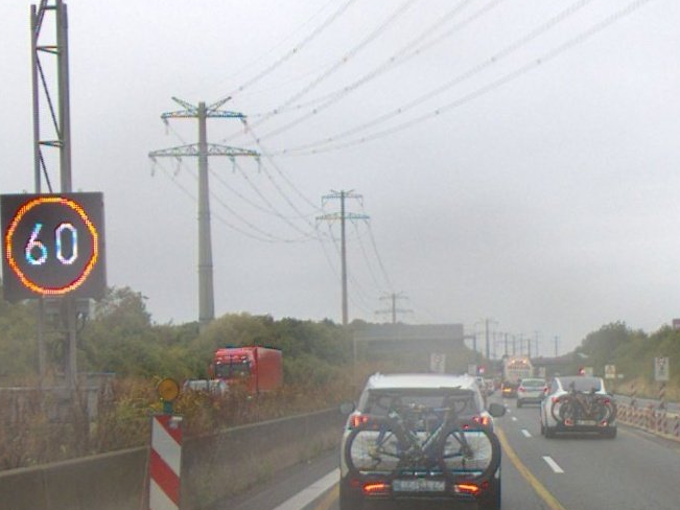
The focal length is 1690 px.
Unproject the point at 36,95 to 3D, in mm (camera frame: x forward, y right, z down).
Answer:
(19096, -3346, -1663)

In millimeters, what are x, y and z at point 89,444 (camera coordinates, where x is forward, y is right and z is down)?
(16868, -2484, 1792)

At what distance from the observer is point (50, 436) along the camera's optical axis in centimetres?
1717

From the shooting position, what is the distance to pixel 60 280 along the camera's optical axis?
18.9 m

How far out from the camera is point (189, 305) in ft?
48.0

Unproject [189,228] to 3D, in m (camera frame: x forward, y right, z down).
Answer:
(14.69, -1.29, -0.21)

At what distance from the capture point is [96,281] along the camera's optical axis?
18869 mm

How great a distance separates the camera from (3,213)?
18795 millimetres

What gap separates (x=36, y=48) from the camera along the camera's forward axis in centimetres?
1908

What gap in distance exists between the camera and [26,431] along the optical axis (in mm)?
16202

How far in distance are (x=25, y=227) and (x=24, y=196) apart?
1.05ft

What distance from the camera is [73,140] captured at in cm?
1916

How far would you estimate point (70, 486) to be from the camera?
1392 cm
